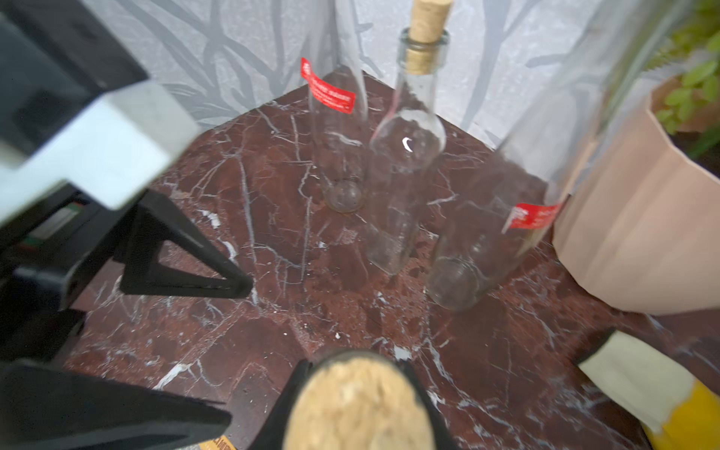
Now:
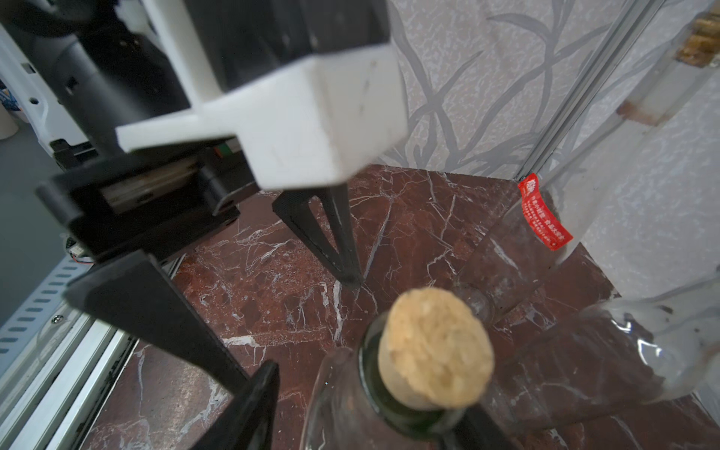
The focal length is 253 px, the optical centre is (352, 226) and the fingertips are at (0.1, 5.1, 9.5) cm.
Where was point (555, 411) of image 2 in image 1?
[409, 218]
